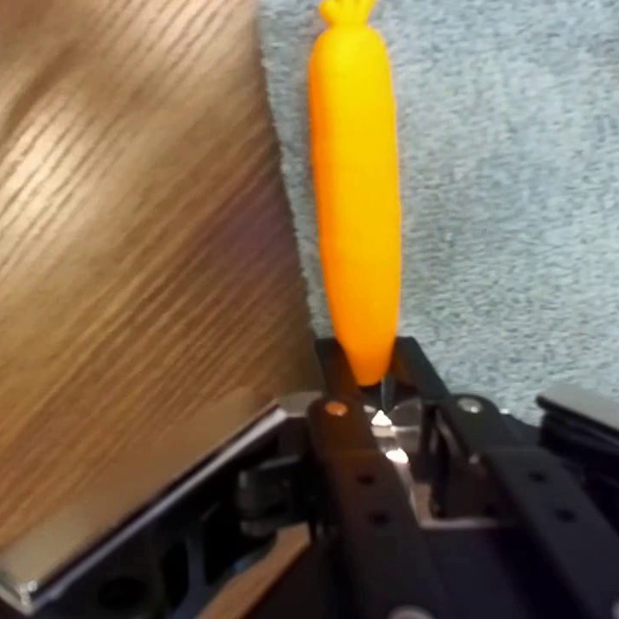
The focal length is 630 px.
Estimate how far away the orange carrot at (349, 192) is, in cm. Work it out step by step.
True span ≈ 2.1 cm
Opposite edges: (315, 194), (399, 191)
Apparent span = sqrt((399 - 315)^2 + (194 - 191)^2) = 84 px
Distance from the camera = focal length * true span / apparent span = 630 * 2.1 / 84 = 15.8 cm
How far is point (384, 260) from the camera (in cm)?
16.0
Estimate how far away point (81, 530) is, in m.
0.09
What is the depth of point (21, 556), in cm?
8.5
